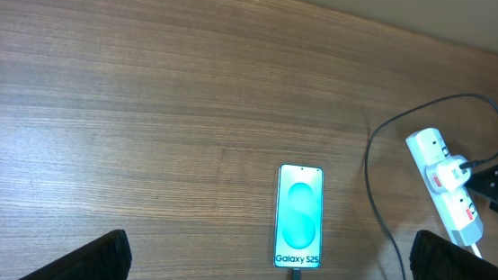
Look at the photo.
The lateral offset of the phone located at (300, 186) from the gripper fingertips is 1.6 in right.
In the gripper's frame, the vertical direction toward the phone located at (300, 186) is down.
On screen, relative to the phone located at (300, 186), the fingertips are lower.
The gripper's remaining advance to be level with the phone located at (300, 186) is 11.5 in.
